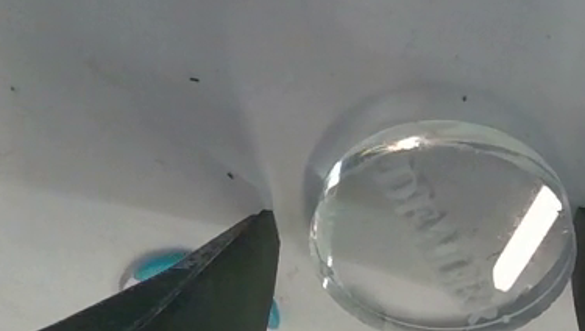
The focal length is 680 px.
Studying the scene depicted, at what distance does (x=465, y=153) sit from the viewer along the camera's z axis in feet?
0.440

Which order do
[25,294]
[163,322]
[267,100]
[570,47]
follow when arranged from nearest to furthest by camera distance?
[163,322]
[570,47]
[267,100]
[25,294]

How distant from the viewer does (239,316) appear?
12.5 cm

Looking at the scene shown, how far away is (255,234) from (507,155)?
0.053 meters

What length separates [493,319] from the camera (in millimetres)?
155

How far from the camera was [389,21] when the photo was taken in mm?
123

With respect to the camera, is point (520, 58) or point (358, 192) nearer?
point (520, 58)

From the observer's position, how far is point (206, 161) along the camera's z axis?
0.151m

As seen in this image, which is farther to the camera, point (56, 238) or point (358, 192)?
point (56, 238)

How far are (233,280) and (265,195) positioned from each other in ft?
0.117

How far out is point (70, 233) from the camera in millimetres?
172

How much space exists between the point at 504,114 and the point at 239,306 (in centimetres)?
6.2

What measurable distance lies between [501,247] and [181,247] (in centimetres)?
7.5

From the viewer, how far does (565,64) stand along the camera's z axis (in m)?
0.120

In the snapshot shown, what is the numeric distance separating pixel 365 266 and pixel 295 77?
0.049 m

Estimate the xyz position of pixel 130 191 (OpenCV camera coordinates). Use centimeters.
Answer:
(-3.5, 0.6, 16.1)

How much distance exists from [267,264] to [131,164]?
0.037 metres

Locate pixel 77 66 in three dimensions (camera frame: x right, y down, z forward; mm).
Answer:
(-41, -20, 144)

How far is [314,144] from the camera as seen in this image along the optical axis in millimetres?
143

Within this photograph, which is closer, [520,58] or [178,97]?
[520,58]

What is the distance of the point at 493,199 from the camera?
138mm

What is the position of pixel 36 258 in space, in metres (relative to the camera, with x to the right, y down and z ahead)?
(-0.061, 0.023, 0.180)

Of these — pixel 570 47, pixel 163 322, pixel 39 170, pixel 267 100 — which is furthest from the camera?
pixel 39 170
